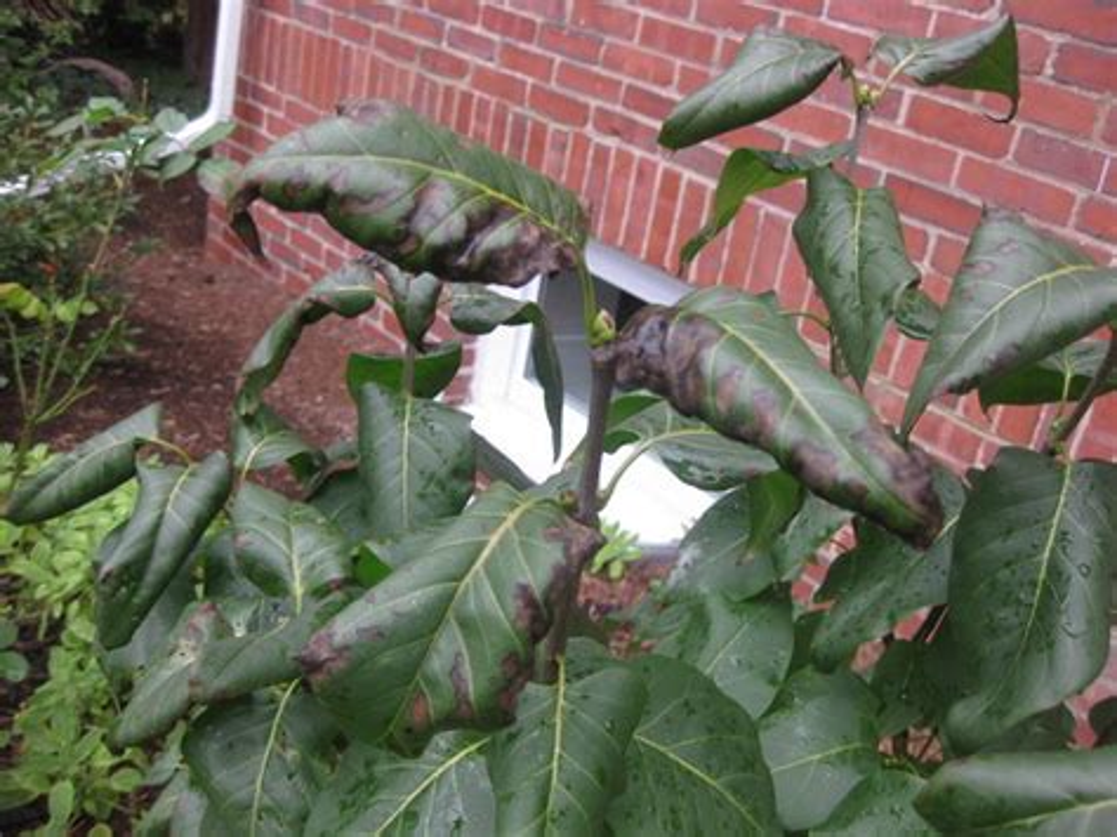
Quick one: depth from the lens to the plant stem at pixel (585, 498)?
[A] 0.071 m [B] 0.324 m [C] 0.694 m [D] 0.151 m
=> C
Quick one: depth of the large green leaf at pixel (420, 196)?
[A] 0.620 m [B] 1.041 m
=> A
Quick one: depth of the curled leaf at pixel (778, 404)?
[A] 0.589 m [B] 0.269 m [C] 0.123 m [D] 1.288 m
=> A
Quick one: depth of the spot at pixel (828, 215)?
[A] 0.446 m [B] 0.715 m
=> B
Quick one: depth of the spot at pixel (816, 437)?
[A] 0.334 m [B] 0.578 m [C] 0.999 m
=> B
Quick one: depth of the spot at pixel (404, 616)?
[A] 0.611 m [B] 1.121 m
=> A
